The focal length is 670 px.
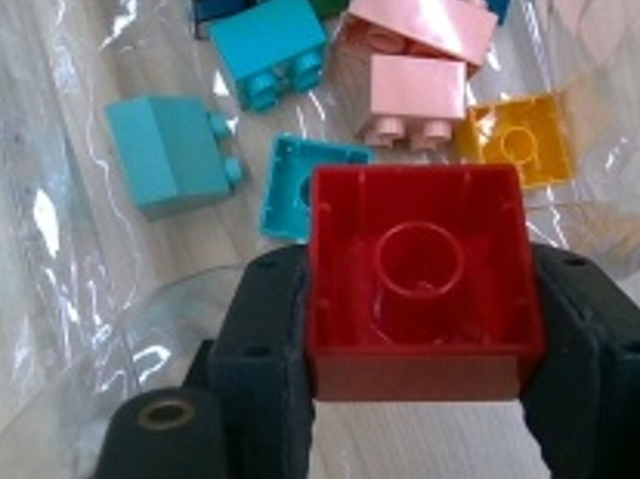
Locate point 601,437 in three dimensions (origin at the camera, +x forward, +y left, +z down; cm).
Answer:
(7.0, -3.0, 2.1)

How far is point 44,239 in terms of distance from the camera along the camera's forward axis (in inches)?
8.82

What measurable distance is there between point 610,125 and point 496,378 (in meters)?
0.20

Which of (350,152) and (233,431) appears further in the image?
(350,152)

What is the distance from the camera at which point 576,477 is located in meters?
0.07

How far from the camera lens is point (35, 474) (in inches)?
8.53

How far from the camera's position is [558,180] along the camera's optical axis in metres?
0.23

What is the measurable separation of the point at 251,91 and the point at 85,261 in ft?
0.26

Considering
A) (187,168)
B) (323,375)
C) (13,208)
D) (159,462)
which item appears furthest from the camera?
(13,208)

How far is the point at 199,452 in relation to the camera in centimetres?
6.3

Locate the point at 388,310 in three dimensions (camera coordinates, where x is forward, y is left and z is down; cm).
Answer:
(9.1, -0.9, 1.0)

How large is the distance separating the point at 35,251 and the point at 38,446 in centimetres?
6.2

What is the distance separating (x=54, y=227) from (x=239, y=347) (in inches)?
6.72

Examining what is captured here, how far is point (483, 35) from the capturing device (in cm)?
21.8

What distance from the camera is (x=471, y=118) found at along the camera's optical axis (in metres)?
0.23

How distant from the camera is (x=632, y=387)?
2.69 inches
